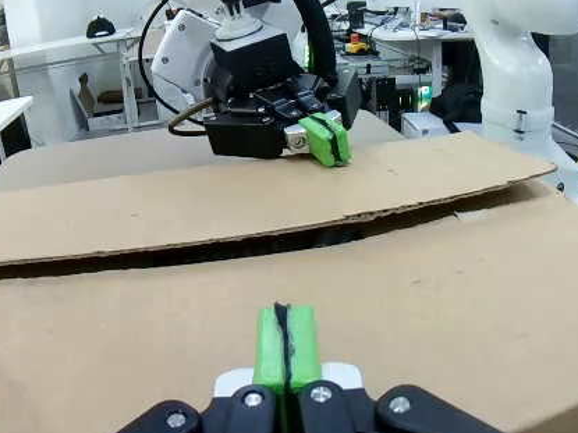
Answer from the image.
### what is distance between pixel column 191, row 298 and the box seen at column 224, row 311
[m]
0.017m

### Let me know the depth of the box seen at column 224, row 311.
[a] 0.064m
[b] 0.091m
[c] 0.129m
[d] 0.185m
[d]

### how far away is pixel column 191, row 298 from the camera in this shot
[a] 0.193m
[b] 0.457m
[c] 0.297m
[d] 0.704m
[a]

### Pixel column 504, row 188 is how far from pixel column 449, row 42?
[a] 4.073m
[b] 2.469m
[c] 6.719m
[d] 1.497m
[b]

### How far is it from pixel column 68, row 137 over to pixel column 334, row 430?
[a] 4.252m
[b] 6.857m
[a]

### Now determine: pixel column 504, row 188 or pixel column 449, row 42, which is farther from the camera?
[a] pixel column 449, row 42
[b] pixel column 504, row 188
[a]

